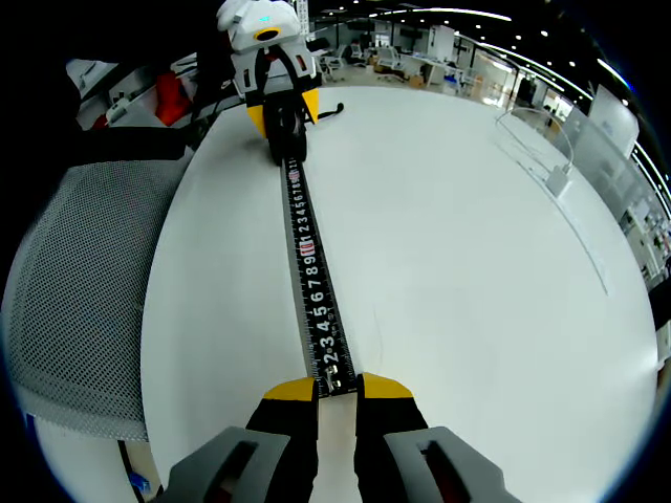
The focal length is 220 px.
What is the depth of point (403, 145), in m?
0.261
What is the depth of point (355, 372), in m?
0.128
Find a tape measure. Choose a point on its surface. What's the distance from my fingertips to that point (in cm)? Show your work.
Where the fingertips would meet: at (344, 368), depth ≈ 12.5 cm
Tape measure: at (325, 343), depth ≈ 12.9 cm
Ahead = object depth − fingertip depth = 12.9 − 12.5 = 0.4 cm
Right of the fingertips ≈ -1.1 cm
Down from the fingertips ≈ -1.5 cm
Total distance = √(ahead² + right² + down²) = √(0.4² + (-1.1)² + (-1.5)²) = 1.9 cm
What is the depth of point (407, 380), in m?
0.124
